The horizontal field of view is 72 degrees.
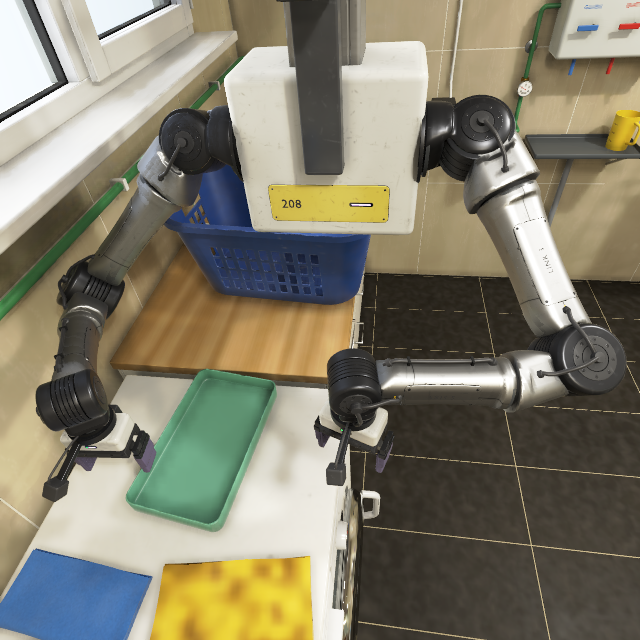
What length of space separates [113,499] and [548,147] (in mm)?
2128

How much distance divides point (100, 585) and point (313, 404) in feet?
1.71

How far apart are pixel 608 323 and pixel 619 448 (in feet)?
2.51

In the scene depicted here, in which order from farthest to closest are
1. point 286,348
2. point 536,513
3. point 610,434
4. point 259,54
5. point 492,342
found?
point 492,342 → point 610,434 → point 536,513 → point 286,348 → point 259,54

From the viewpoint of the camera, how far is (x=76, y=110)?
97.7cm

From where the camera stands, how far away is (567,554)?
152.3 cm

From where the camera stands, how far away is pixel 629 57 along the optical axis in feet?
5.84

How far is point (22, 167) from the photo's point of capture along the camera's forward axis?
0.79 metres

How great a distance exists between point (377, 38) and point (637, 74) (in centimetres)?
109.0

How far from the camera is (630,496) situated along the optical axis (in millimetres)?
1650

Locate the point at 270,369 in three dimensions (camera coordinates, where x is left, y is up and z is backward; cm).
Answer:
(12.3, -12.3, -108.9)

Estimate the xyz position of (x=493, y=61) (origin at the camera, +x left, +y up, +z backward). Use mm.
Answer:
(-735, 1096, -1855)

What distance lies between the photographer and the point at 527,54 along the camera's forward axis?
5.975 ft

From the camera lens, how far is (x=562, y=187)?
2.13m

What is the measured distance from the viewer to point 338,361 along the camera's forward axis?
0.60 m

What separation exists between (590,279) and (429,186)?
1.13 meters

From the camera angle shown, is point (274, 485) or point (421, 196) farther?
point (421, 196)

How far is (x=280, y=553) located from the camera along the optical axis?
790 millimetres

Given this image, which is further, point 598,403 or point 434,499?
point 598,403

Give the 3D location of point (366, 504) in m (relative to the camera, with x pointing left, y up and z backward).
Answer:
(-0.180, -0.713, -1.691)

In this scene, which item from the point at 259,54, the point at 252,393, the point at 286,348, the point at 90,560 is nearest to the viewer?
the point at 259,54

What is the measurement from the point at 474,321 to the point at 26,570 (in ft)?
6.98
